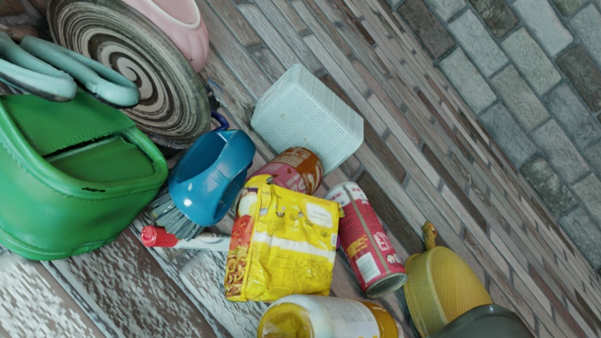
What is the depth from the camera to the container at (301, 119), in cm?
85.3
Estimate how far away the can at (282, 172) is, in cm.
71.8
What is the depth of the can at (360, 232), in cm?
82.0
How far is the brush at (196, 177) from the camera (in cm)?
57.3
